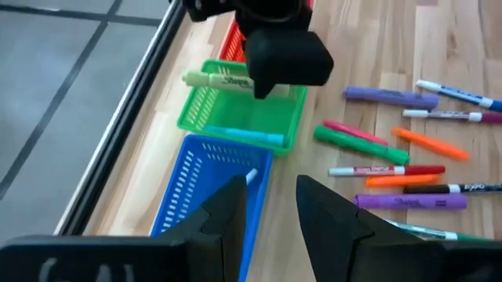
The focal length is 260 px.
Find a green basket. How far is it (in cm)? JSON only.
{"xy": [216, 108], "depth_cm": 39.7}
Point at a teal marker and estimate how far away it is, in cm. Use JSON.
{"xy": [426, 231], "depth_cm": 28.5}
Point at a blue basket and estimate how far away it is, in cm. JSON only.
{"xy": [215, 159], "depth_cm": 35.8}
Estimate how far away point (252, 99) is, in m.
0.40
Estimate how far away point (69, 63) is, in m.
1.78
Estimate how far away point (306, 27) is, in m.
0.22
